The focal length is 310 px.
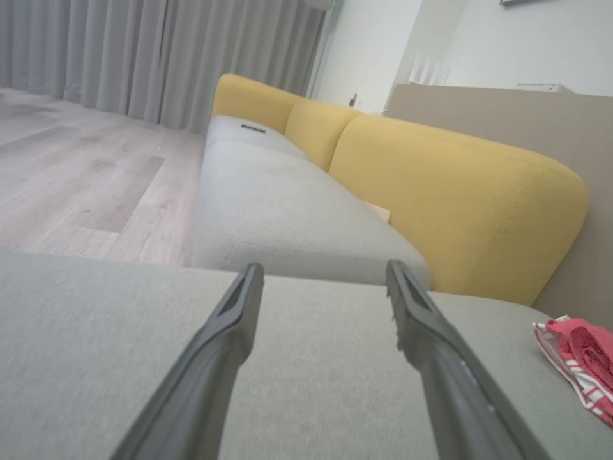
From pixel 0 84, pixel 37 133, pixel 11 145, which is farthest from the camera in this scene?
pixel 0 84

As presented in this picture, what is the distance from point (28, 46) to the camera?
9.373ft

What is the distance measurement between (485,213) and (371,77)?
167.8 cm

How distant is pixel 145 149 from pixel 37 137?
593mm

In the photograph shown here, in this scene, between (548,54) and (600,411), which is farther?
(548,54)

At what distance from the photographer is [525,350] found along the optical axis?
42.4 centimetres

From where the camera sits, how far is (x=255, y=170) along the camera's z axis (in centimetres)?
100.7

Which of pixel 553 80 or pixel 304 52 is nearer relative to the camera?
pixel 553 80

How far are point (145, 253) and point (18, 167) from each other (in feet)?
2.933

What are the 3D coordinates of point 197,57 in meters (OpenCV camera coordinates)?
(-1.087, -1.732, 3.219)

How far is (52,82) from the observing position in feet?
9.806

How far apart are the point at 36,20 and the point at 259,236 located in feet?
11.992

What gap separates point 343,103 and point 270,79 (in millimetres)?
1332

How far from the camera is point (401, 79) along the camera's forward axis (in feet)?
6.022

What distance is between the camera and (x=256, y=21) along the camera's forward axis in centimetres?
320.9

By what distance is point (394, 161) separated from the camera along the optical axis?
1.135m

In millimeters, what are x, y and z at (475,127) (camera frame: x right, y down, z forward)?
(665, -405, 1204)

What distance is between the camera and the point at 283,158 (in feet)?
4.400

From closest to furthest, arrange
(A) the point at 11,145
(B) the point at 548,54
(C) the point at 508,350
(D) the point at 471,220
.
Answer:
1. (C) the point at 508,350
2. (D) the point at 471,220
3. (B) the point at 548,54
4. (A) the point at 11,145

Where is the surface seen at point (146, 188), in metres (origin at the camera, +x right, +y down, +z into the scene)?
(-0.795, -0.204, 1.596)

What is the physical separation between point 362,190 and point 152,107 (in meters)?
2.856

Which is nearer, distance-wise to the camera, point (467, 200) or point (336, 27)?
point (467, 200)

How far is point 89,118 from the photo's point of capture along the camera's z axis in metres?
2.666
